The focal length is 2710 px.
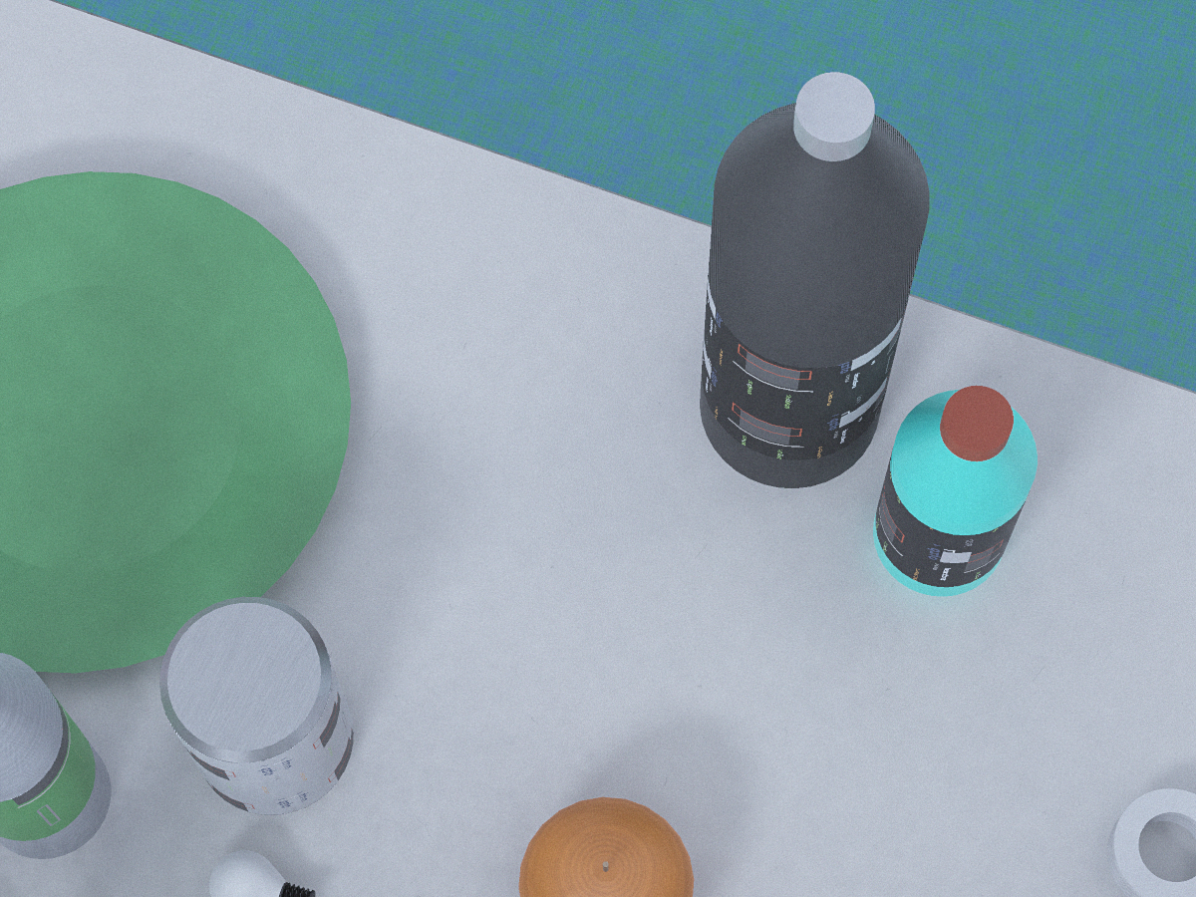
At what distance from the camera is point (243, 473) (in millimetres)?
1306

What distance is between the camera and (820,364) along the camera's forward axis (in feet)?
3.798

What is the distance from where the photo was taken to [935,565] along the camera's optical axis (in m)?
1.245

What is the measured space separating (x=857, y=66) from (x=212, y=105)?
2.713 feet

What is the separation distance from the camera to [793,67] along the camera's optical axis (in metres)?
2.097

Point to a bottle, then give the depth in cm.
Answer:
[954,490], 117.6 cm

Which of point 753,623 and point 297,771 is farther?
point 753,623

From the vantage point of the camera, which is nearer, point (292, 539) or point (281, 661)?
point (281, 661)

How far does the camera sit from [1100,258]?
2039 mm

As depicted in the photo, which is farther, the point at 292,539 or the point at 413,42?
the point at 413,42

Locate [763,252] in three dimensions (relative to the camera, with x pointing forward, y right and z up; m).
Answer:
(1.084, 0.066, 0.078)

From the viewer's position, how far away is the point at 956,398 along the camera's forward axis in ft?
3.795

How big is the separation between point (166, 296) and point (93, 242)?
0.046m

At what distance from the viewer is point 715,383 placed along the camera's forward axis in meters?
1.242

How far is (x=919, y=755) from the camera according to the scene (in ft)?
4.135

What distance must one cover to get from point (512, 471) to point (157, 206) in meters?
0.223

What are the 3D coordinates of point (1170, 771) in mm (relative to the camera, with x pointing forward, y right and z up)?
(1257, 265, -150)

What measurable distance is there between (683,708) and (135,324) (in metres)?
0.331
